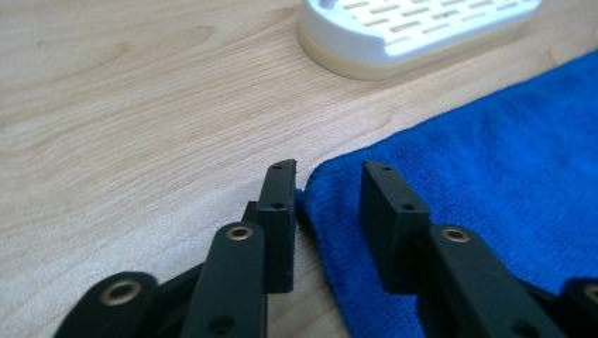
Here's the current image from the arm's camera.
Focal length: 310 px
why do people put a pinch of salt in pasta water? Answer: it seasons the pasta while it cooks so it doesn't taste bland.
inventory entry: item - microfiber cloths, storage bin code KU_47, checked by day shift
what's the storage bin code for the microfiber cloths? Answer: KU_47
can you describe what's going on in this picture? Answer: a black two-fingered gripper is positioned around the corner of a blue cloth lying on a light wood-grain surface. behind it, near the top edge, there's a white and cream plastic object with rows of slots.
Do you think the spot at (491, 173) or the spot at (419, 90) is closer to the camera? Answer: The spot at (491, 173), by the look of it.
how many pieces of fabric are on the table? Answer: just one
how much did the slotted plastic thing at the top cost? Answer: can't tell from a photo
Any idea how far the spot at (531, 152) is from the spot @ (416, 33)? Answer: Just about 0.080 metres.
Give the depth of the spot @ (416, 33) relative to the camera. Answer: The camera is 0.157 metres from the spot @ (416, 33).
